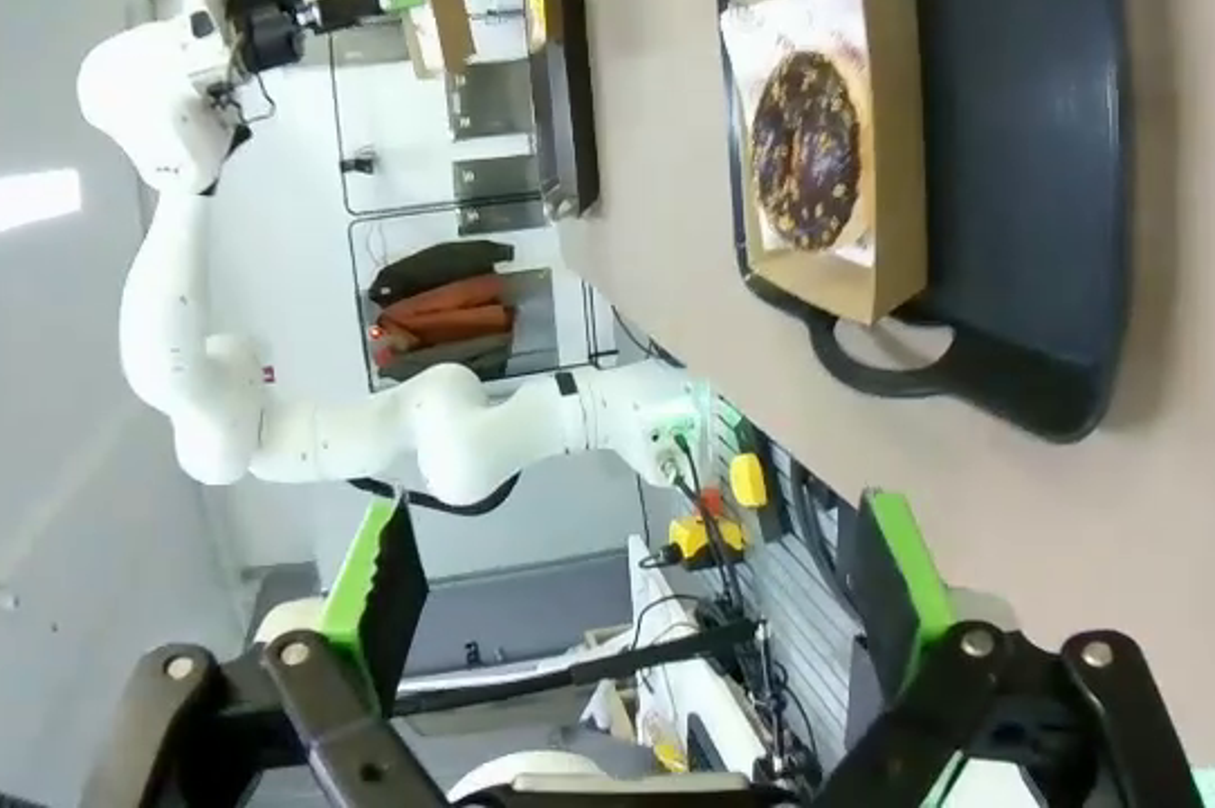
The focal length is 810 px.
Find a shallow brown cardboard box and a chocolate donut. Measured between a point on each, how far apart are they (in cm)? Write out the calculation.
Shallow brown cardboard box: pixel (863, 292), depth: about 34.0 cm
Chocolate donut: pixel (807, 117), depth: about 35.5 cm
Difference in the image plane: about 8.1 cm
Depth difference = 35.5 - 34.0 = 1.5 cm
Distance = sqrt(difference in the image plane^2 + depth difference^2) = sqrt(8.1^2 + 1.5^2) = 8.2 cm
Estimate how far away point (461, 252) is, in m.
4.409
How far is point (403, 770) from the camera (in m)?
0.074
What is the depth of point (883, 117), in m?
0.308
